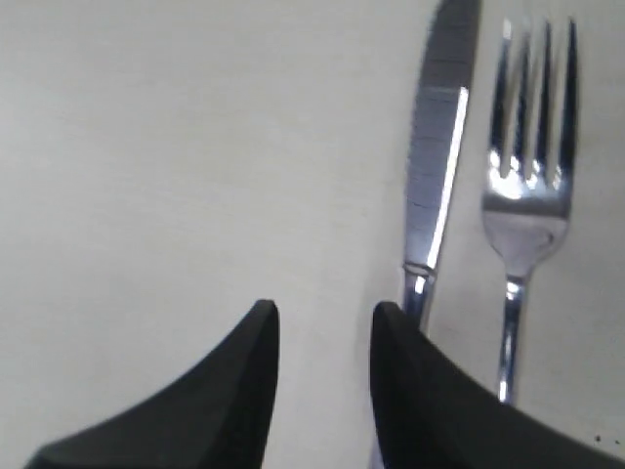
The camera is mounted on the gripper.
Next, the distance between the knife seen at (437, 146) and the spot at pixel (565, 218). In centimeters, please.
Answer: 4.6 cm.
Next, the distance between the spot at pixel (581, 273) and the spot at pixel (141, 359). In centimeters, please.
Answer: 18.6 cm.
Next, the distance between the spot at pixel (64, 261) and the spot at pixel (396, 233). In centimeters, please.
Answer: 17.8 cm.
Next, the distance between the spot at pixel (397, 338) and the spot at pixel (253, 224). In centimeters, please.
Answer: 11.6 cm.
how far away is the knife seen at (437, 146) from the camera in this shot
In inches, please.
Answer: 6.6 in.
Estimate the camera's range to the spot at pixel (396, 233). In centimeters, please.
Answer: 17.4 cm.
